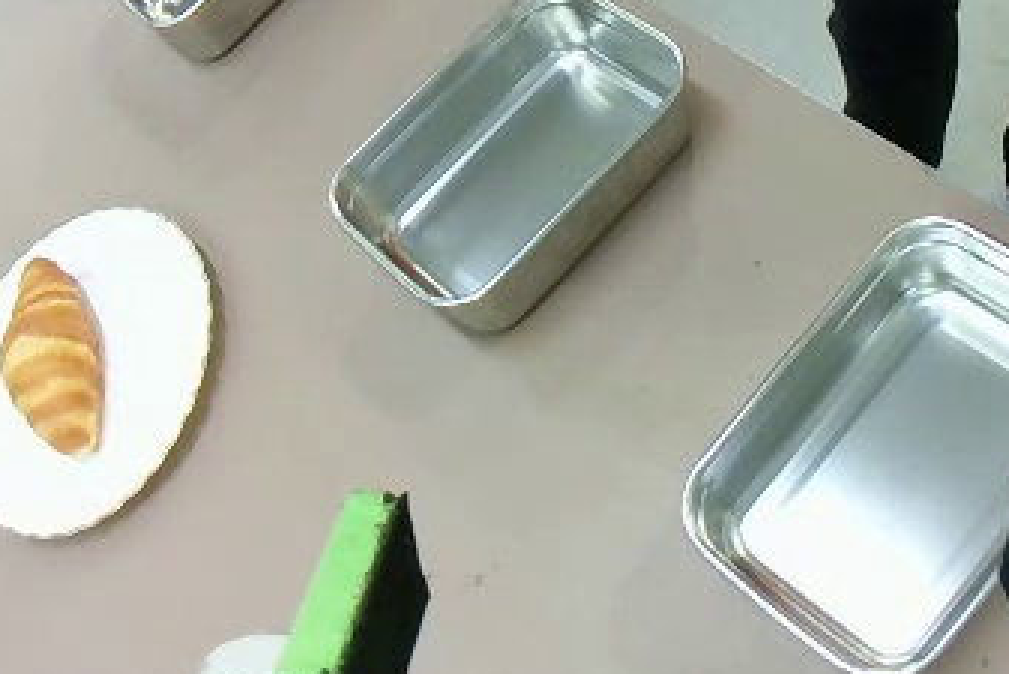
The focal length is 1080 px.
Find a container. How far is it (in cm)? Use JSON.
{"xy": [486, 187], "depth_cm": 61.3}
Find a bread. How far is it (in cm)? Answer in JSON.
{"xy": [52, 351], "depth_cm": 58.1}
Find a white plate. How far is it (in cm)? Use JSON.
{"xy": [133, 262], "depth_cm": 64.2}
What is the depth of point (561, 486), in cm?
51.3
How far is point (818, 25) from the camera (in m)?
1.75
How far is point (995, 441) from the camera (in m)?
0.47
